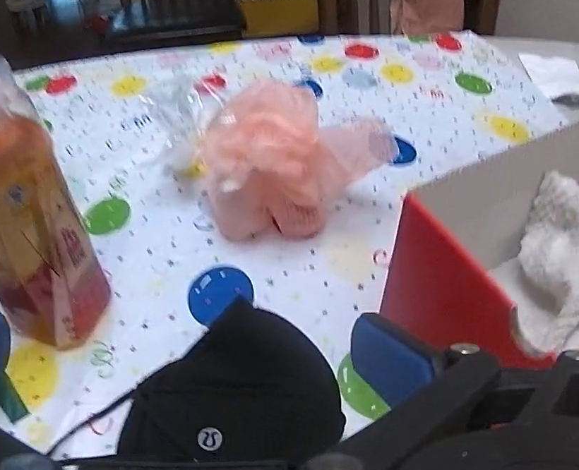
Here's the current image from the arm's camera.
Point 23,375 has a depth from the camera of 11.7 inches.
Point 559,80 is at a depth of 22.2 inches.
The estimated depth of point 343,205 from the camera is 16.3 inches.
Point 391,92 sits 21.3 inches from the camera.
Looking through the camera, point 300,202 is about 14.1 inches away.
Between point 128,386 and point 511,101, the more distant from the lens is point 511,101.
